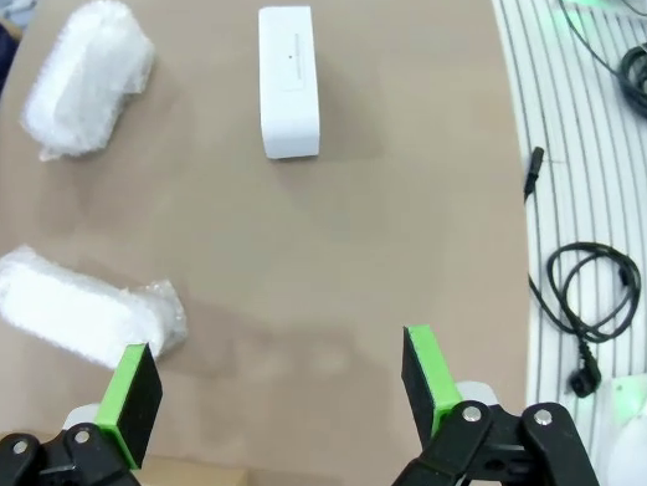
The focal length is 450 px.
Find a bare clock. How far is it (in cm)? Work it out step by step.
Position in the image: (288, 81)
Endpoints: (260, 83), (317, 81)
Apparent span = √((317 − 260)² + (83 − 81)²) = 57 px
Actual span ≈ 4.7 cm
Distance = focal length × actual span ÷ apparent span = 450 × 4.7 ÷ 57 = 37.1 cm
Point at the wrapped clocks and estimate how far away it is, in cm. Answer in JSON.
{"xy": [83, 312], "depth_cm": 32.1}
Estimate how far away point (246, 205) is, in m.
0.411
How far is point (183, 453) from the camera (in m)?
0.361
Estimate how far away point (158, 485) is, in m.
0.298
